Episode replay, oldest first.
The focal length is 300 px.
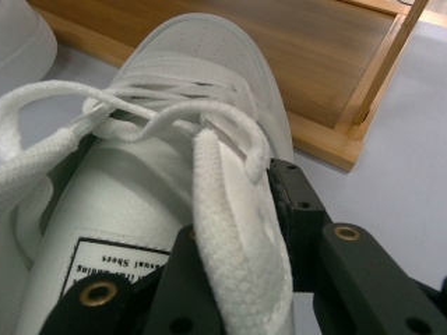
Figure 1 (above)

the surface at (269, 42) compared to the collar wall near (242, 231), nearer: the collar wall near (242, 231)
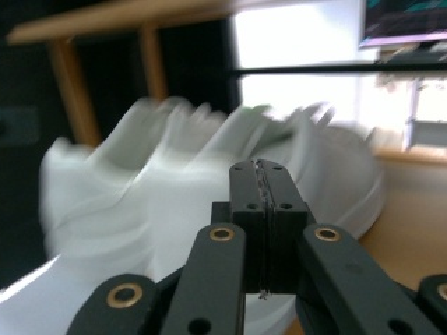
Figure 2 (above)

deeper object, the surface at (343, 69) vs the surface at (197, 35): the surface at (197, 35)
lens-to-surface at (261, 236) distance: 8.1 centimetres
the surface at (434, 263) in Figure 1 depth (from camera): 15.9 centimetres
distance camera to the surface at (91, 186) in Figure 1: 9.8 centimetres
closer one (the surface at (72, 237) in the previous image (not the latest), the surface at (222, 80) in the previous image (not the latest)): the surface at (72, 237) in the previous image (not the latest)
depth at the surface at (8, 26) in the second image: 104.4 centimetres
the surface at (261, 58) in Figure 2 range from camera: 157.0 centimetres
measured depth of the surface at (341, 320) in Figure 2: 5.3 centimetres
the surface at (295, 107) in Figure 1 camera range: 21.9 centimetres
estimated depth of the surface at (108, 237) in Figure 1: 9.2 centimetres
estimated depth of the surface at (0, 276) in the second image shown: 114.6 centimetres
